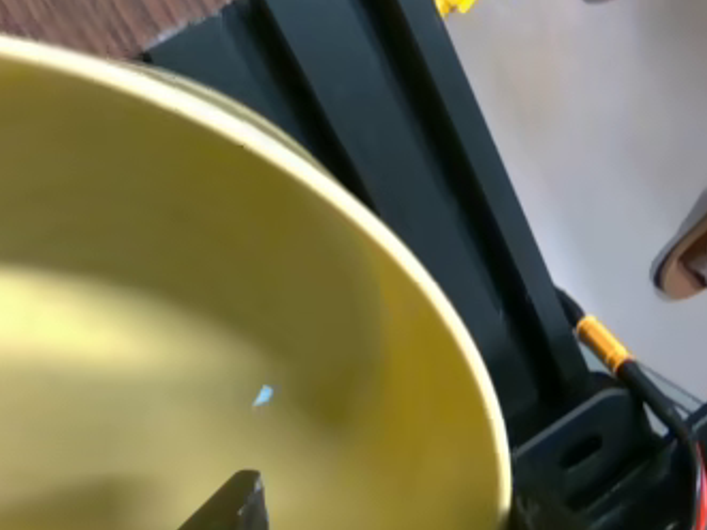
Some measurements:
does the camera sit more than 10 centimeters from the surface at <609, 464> yep
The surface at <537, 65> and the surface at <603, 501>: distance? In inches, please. Roughly 34.9 inches.
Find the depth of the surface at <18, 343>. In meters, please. Close to 0.107 meters.
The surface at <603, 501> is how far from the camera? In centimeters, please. Estimated at 15.4 centimeters.
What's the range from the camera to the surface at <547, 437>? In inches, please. 5.6 inches from the camera.
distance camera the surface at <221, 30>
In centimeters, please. I'd say 10.7 centimeters.
